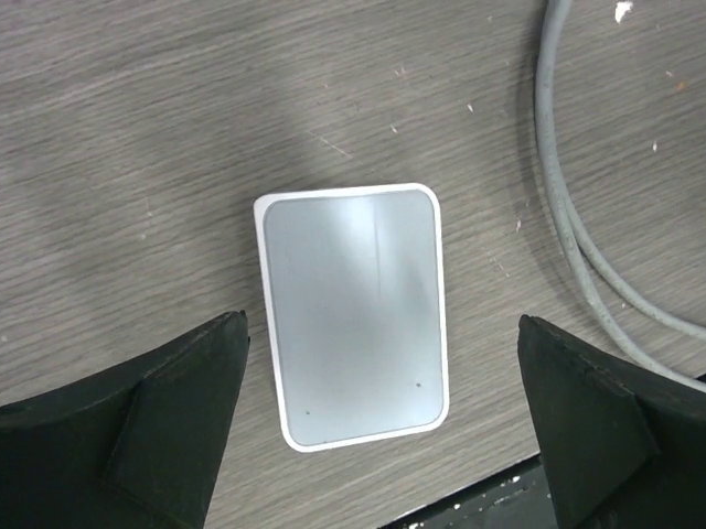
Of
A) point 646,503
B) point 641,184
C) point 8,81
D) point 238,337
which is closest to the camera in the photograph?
point 646,503

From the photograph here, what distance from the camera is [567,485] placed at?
0.10 metres

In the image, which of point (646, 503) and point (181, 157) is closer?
point (646, 503)

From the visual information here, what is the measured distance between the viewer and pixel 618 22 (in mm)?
202

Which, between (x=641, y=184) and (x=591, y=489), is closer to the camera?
(x=591, y=489)

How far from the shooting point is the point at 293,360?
0.18 metres

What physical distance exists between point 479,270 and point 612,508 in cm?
13.7

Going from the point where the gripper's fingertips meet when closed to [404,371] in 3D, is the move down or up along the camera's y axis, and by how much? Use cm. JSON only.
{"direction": "down", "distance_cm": 2.5}

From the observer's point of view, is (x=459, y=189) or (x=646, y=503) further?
(x=459, y=189)

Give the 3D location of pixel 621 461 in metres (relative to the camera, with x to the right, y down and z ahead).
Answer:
(0.047, 0.035, 0.079)

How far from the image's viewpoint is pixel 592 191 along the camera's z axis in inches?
8.43

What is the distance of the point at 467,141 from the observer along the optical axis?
0.20m

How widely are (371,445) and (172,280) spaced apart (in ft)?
0.38

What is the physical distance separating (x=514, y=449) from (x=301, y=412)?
4.54 inches

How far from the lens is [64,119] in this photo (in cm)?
17.9

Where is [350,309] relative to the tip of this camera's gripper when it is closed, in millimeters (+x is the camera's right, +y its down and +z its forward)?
(-10, -2, 35)

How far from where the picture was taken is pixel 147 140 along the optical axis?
0.18m

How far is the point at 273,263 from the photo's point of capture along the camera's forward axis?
0.579 feet

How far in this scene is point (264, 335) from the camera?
0.669 ft

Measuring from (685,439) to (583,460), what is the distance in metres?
0.04

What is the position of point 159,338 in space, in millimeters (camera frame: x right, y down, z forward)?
(-78, 30, 198)

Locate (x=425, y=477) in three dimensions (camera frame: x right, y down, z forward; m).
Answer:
(0.035, 0.103, 0.227)

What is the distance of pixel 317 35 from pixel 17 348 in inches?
6.57

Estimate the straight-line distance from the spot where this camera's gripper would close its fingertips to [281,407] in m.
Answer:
0.06

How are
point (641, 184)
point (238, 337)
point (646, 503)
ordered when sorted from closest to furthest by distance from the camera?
1. point (646, 503)
2. point (238, 337)
3. point (641, 184)

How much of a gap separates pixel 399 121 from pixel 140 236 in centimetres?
11.2

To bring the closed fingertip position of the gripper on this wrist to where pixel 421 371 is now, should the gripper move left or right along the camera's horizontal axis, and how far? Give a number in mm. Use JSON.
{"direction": "right", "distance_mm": 19}
